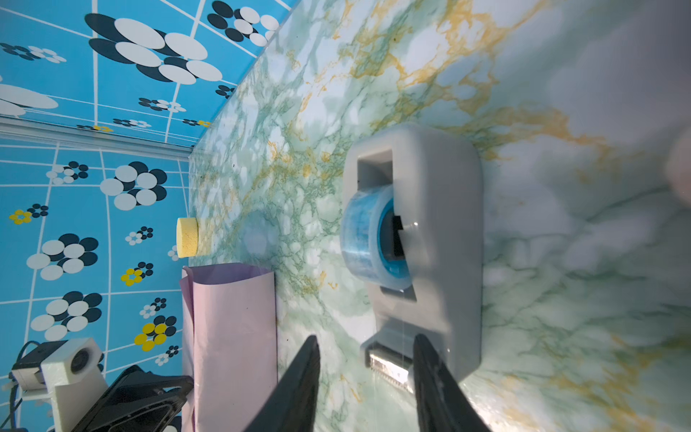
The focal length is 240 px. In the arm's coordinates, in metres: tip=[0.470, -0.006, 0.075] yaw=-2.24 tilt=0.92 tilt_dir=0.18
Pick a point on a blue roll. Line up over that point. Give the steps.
Blue roll: pixel (368, 207)
Going straight down, the gripper lands at: (410, 323)
Error right in the picture ≈ 0.000 m
Error up in the picture ≈ 0.051 m
Picture right, in the arm's axes = (cos(yaw), sin(yaw)) = (cos(-2.24), sin(-2.24)) = (-0.620, -0.784)
Picture up, in the arm's axes = (-sin(yaw), cos(yaw)) = (0.784, -0.620)
Move = error right · picture right + error up · picture up = 0.000 · (-0.620, -0.784) + 0.051 · (0.784, -0.620) = (0.040, -0.032) m
Goal = tip + move = (0.470, -0.006) + (0.040, -0.032) = (0.510, -0.038) m
Length of the move = √(0.040² + (-0.032)²) = 0.051 m
Lined up already (within 0.02 m)? 0.051 ≥ 0.02, so no
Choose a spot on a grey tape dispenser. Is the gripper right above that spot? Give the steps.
Grey tape dispenser: pixel (414, 159)
Going straight down, the gripper lands at: (410, 323)
Error right in the picture ≈ 0.017 m
Error up in the picture ≈ 0.068 m
Picture right, in the arm's axes = (cos(yaw), sin(yaw)) = (cos(-2.24), sin(-2.24)) = (-0.620, -0.784)
Picture up, in the arm's axes = (-sin(yaw), cos(yaw)) = (0.784, -0.620)
Move = error right · picture right + error up · picture up = 0.017 · (-0.620, -0.784) + 0.068 · (0.784, -0.620) = (0.043, -0.055) m
Goal = tip + move = (0.470, -0.006) + (0.043, -0.055) = (0.513, -0.061) m
Length of the move = √(0.043² + (-0.055)²) = 0.070 m
Lined up (within 0.02 m)? 0.070 ≥ 0.02, so no
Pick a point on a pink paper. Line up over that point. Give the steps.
Pink paper: pixel (229, 293)
Going straight down, the gripper lands at: (410, 323)
Error right in the picture ≈ -0.204 m
Error up in the picture ≈ -0.016 m (measured in the arm's xy plane; from this camera angle, the point appears above the landing spot)
Picture right, in the arm's axes = (cos(yaw), sin(yaw)) = (cos(-2.24), sin(-2.24)) = (-0.620, -0.784)
Picture up, in the arm's axes = (-sin(yaw), cos(yaw)) = (0.784, -0.620)
Move = error right · picture right + error up · picture up = -0.204 · (-0.620, -0.784) + (-0.016) · (0.784, -0.620) = (0.114, 0.170) m
Goal = tip + move = (0.470, -0.006) + (0.114, 0.170) = (0.584, 0.164) m
Length of the move = √(0.114² + 0.170²) = 0.205 m
Lined up already (within 0.02 m)? 0.205 ≥ 0.02, so no
